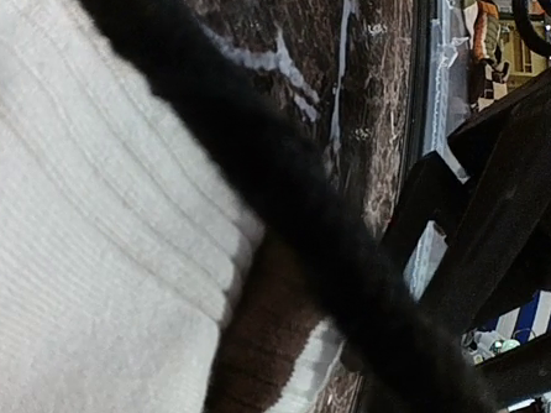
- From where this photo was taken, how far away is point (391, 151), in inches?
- Depth: 7.9 in.
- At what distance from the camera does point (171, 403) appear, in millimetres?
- Somewhere near 76 mm.
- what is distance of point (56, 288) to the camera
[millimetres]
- Approximately 54 mm.
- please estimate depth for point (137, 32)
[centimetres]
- The camera is 6.2 cm from point (137, 32).
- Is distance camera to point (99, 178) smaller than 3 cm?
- No.
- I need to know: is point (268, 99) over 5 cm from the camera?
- Yes.
